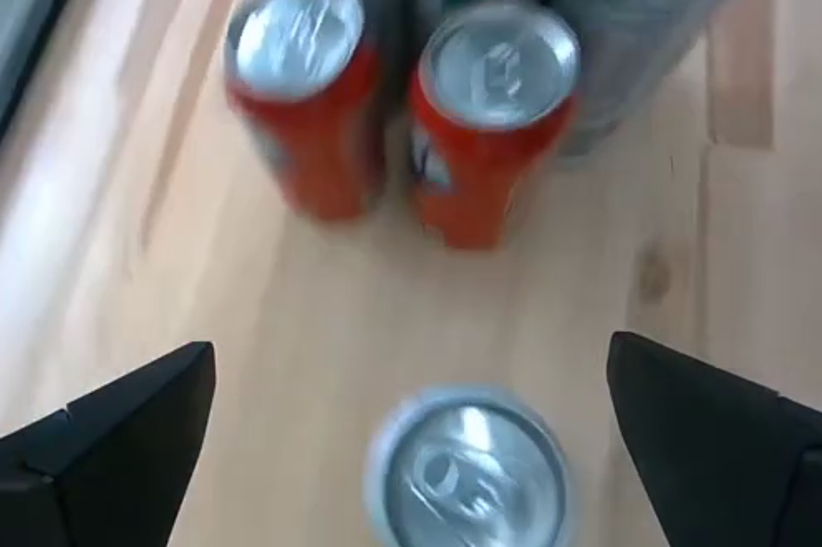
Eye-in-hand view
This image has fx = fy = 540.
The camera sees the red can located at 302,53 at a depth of 20.8 centimeters.
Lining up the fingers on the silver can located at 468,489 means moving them 2.4 centimeters to the right and 5.6 centimeters down.
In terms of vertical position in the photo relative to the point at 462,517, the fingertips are further up.
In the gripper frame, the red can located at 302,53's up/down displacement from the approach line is 6.4 centimeters up.
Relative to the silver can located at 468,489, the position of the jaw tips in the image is higher.
